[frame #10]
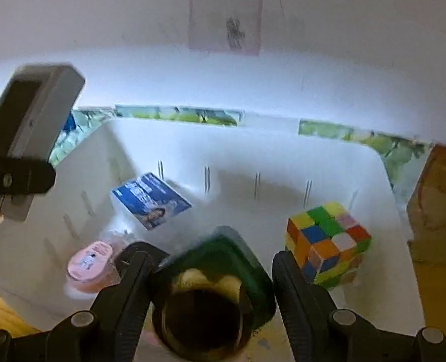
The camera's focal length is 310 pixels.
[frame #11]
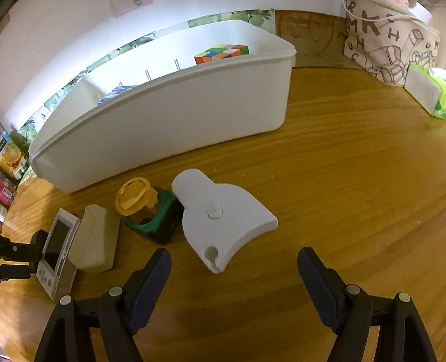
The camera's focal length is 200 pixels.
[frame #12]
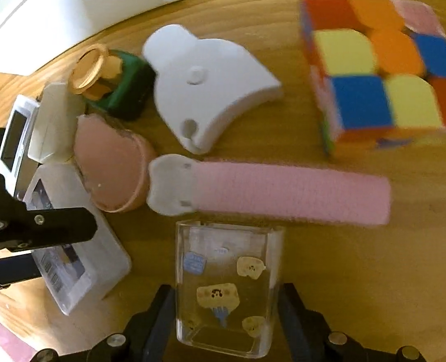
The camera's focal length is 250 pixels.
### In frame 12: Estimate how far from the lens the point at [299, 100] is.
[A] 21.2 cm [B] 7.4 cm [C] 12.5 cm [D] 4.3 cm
[C]

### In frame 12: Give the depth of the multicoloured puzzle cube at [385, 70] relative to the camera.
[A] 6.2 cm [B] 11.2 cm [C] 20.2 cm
[A]

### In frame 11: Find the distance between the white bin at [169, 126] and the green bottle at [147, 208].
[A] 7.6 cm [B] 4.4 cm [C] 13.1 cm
[A]

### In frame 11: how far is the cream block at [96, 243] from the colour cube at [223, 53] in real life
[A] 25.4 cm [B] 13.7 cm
[A]

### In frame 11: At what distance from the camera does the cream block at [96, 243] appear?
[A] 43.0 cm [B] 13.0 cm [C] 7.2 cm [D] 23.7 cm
[B]

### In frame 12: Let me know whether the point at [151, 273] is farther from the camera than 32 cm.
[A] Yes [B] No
[B]

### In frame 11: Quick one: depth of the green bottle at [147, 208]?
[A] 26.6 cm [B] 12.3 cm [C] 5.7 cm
[B]

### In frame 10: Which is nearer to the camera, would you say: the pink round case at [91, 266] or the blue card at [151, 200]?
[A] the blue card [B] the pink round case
[B]

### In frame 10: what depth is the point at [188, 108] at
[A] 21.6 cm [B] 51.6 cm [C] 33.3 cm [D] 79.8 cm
[C]

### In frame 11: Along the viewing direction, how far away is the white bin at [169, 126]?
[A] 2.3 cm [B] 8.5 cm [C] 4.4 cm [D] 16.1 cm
[D]

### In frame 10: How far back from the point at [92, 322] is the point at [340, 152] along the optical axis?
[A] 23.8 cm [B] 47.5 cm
[A]

